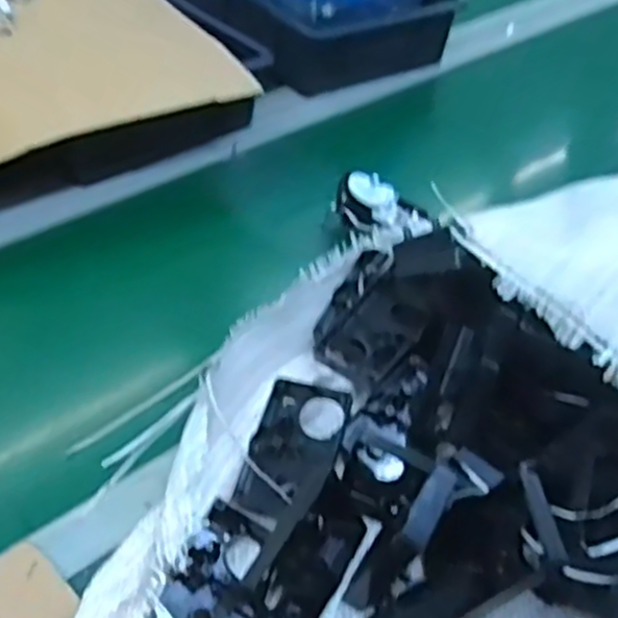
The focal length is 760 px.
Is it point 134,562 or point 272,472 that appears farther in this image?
point 272,472

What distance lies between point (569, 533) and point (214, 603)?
0.22 meters

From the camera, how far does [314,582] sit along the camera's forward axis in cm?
48.8

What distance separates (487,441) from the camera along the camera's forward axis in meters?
0.53

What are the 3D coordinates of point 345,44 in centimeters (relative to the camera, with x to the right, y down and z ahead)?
(4.3, -32.9, 97.5)

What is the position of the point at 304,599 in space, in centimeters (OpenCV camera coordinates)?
(-0.3, 18.6, 47.8)

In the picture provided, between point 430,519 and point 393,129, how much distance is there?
798mm

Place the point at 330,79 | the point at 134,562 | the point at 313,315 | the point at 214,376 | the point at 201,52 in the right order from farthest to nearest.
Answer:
the point at 330,79
the point at 201,52
the point at 313,315
the point at 214,376
the point at 134,562

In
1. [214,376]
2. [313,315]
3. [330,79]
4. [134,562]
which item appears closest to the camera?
[134,562]

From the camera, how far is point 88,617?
43.7 centimetres

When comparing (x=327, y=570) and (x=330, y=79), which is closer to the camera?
(x=327, y=570)

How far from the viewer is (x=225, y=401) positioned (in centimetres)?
56.1

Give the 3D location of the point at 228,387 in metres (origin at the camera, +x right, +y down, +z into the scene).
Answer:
(-0.061, 0.059, 0.568)

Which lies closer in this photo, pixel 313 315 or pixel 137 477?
pixel 137 477

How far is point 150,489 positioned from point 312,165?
57.2cm

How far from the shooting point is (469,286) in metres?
0.59

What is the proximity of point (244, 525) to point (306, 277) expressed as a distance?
224mm

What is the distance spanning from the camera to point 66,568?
47.8cm

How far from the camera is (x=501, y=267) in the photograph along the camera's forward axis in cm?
57.5

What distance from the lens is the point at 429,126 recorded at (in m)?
1.18

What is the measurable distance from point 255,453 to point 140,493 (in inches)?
3.45

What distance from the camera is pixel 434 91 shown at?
1124 mm
